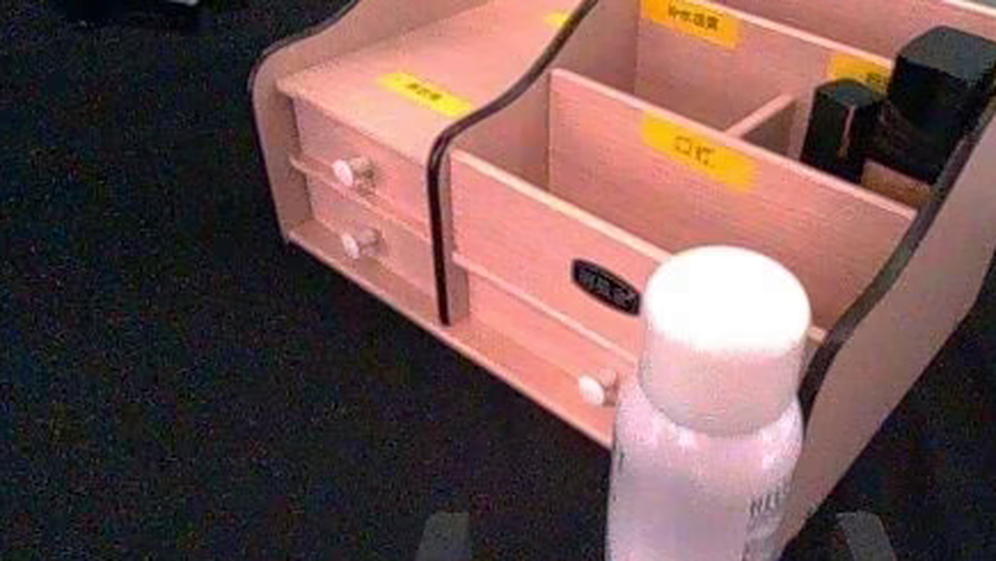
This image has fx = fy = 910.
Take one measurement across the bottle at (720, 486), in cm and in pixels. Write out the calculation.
Actual size: about 4.1 cm
Edge pixels: (611, 475), (787, 494)
Size in pixels = sqrt((787 - 611)^2 + (494 - 475)^2) = 177 px
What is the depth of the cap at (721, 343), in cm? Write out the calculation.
Actual size: about 4.1 cm
Edge pixels: (708, 433), (735, 248)
Size in pixels = sqrt((735 - 708)^2 + (433 - 248)^2) = 187 px
Depth = focal length * actual size / size in pixels = 910 * 4.1 / 187 = 20.0 cm
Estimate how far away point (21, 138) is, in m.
0.499
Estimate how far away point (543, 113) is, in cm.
37.2
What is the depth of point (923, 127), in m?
0.296
